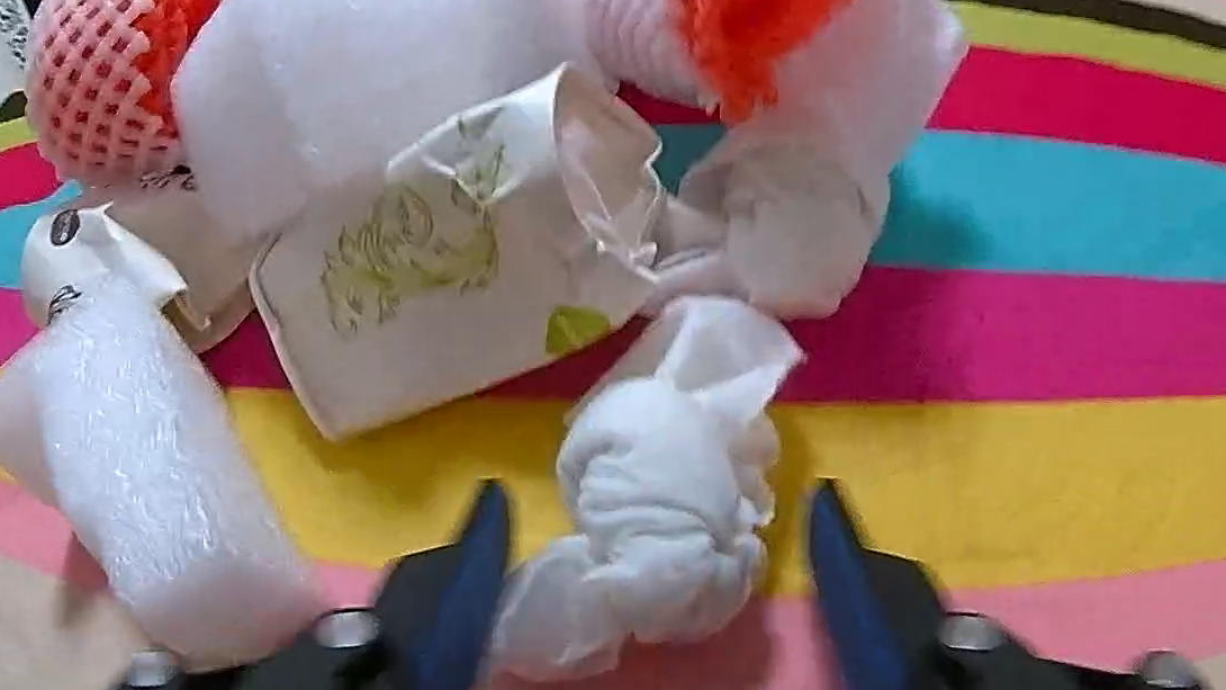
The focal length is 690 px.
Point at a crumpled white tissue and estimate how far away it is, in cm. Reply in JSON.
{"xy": [665, 484], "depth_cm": 10.5}
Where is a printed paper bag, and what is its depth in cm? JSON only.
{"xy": [429, 271], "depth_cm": 13.7}
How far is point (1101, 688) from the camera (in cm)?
6.7
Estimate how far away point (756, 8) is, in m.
0.12
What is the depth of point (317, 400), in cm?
14.6
